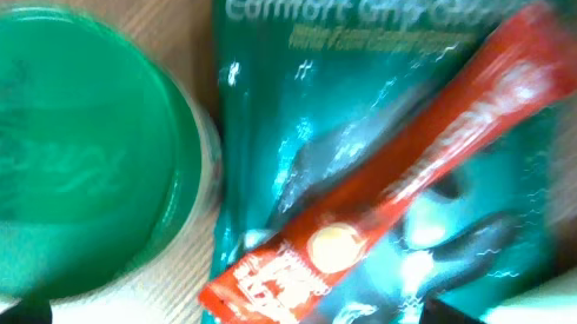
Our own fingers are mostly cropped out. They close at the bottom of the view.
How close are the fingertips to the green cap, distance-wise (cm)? 5.8 cm
